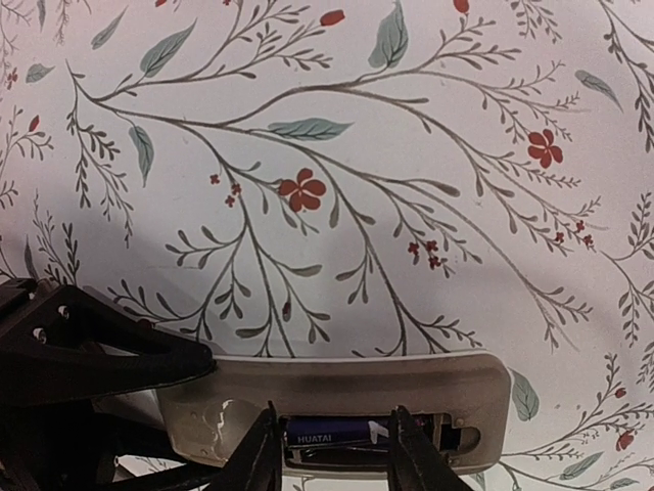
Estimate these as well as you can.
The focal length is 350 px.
> What is the distance between the camera and the dark blue battery near (333, 431)? Report lengths in inches. Just the number.
4.0
> What is the distance between the camera and the surface at (299, 444)? Report lengths in inches. Just the number.
4.0
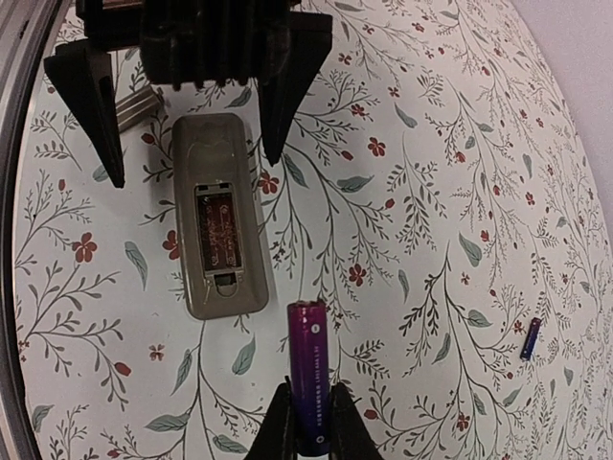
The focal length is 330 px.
> What is the distance between the camera and the dark purple battery near (308, 364)? Report lengths in inches. Just the number.
3.0
> What is the distance between the camera and the tan-grey cover strip near (134, 107)? Report lengths in inches. Just the number.
7.9
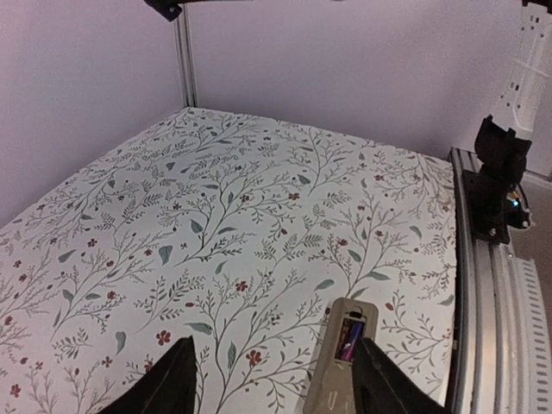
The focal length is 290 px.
> What is the distance between the camera and the remote control near (341, 371)? Report lengths in inches. Just the number.
8.8
> What is the distance between the camera and the surface at (272, 381)? Report lengths in inches. Just the number.
9.3
